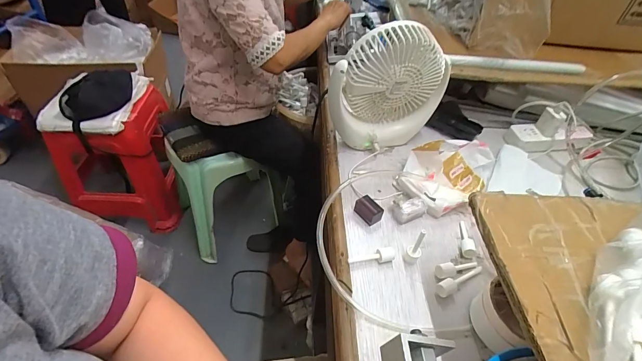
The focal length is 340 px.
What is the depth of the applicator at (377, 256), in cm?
46.0
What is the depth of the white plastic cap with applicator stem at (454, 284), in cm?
44.9
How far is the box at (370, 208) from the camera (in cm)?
51.6
